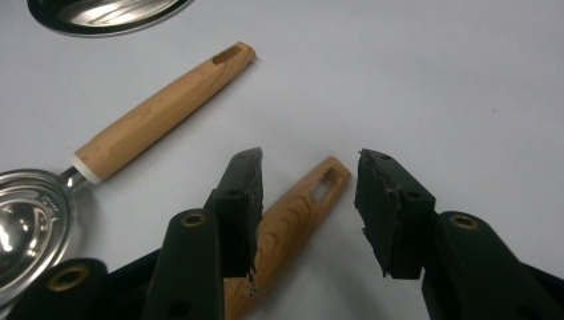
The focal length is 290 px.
If the wooden handle at <132, 134> rolls and bumps the steel scoop at <37, 207>, does the steel scoop at <37, 207> get pushed left or right as the camera sees it?
Answer: left
Pulling a string tight with the steel scoop at <37, 207> as the anchor and the wooden handle at <132, 134> as the far end, which way does it stretch in the image, left or right?
Answer: right
